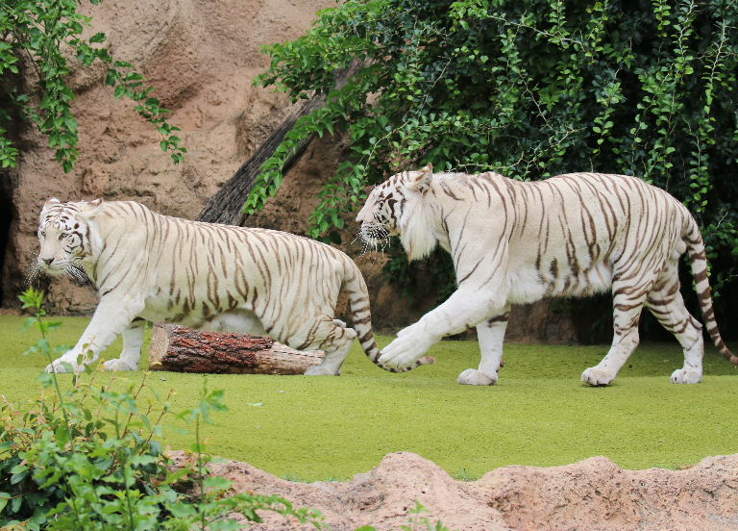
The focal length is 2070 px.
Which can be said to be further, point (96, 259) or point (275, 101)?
point (275, 101)

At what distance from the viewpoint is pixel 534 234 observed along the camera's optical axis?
12797 millimetres

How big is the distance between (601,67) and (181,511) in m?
11.0

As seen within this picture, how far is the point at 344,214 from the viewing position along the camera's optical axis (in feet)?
67.2

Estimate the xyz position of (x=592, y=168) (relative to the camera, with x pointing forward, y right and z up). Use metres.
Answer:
(16.23, 1.76, 0.76)

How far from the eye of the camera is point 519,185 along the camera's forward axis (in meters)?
13.1

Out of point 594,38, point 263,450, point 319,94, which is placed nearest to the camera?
point 263,450

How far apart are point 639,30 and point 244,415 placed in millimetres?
7438

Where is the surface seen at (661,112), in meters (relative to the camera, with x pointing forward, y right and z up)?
(15.71, 2.22, 1.17)

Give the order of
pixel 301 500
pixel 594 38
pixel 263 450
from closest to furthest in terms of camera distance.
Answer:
pixel 301 500 → pixel 263 450 → pixel 594 38

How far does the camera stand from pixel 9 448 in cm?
696

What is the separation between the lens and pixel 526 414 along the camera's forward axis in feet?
35.5

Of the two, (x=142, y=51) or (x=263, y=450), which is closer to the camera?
(x=263, y=450)

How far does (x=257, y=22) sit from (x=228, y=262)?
991cm

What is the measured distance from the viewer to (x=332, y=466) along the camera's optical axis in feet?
28.1

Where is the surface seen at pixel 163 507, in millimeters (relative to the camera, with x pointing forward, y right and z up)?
(6875, -683, -804)

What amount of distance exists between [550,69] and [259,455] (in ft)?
28.7

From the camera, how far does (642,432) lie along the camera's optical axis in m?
10.3

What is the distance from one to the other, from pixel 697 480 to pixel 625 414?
3.23 meters

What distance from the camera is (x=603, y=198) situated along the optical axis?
13.0 meters

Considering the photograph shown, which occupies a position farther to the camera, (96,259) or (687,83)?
(687,83)

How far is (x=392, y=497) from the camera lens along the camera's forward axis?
7.02 m

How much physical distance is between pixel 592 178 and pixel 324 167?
25.4ft
